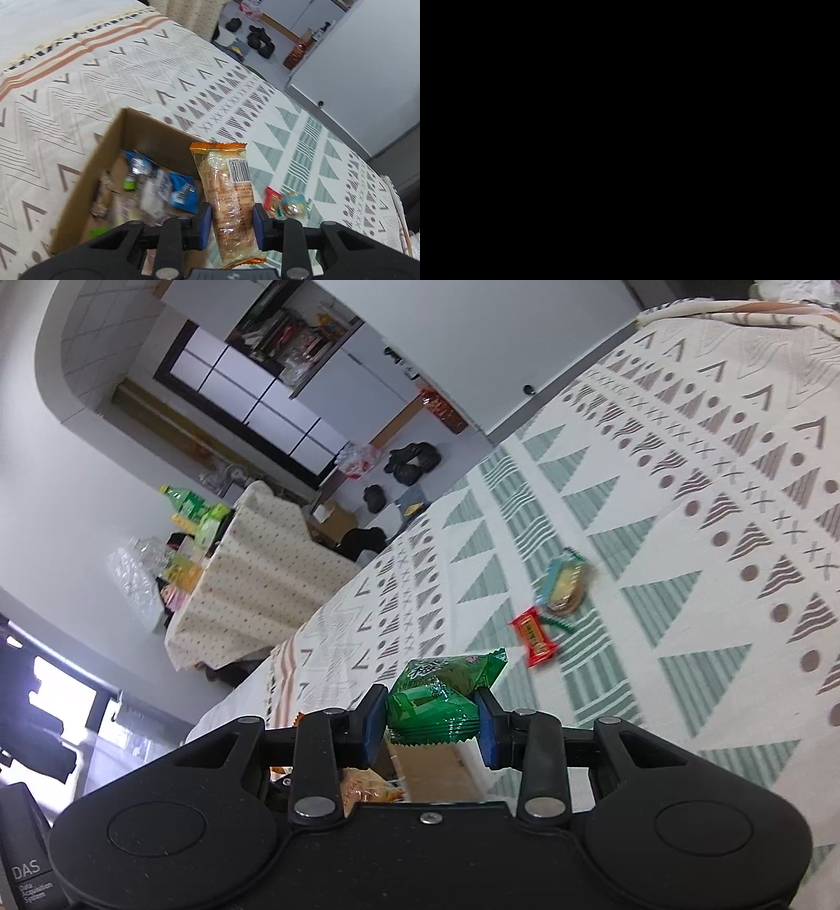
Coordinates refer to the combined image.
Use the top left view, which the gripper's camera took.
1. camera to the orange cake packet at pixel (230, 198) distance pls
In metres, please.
~0.147 m.
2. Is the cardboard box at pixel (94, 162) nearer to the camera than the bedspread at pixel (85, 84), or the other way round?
The cardboard box.
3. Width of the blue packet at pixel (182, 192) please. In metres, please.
~0.037 m.
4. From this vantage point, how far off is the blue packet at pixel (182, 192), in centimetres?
~29.9 cm.
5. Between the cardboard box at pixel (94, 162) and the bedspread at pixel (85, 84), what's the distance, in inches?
~9.8 in.
